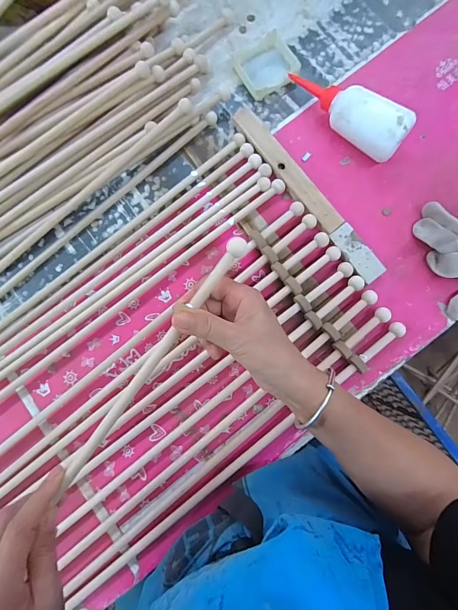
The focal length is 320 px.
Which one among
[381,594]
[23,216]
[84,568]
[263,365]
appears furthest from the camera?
[23,216]

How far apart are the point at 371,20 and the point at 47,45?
1.492 feet

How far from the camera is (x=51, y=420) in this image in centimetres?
41.1

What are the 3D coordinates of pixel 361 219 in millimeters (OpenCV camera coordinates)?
(182, -118, 440)

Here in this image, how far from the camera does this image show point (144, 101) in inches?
17.01

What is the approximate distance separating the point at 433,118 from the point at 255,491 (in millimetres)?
538

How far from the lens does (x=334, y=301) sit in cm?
41.5

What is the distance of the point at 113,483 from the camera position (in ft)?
1.320

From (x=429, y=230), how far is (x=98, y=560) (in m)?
0.576

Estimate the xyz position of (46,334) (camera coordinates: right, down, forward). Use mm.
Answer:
(-242, 39, 424)

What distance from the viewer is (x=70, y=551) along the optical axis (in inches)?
14.86

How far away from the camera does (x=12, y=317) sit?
0.430 meters

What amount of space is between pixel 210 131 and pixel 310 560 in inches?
19.43

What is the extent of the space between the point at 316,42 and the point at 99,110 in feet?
1.072

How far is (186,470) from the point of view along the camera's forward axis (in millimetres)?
400

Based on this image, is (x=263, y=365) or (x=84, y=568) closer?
(x=263, y=365)

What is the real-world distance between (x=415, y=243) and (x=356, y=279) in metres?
0.099

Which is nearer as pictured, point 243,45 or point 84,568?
point 84,568

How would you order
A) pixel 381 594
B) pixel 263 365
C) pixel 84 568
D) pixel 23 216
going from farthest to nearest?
1. pixel 23 216
2. pixel 84 568
3. pixel 263 365
4. pixel 381 594

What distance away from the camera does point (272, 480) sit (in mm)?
367

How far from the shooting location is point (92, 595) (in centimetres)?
38.1

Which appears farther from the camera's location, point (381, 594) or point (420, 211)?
point (420, 211)

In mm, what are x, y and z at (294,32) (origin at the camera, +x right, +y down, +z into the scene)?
(96, -401, 471)
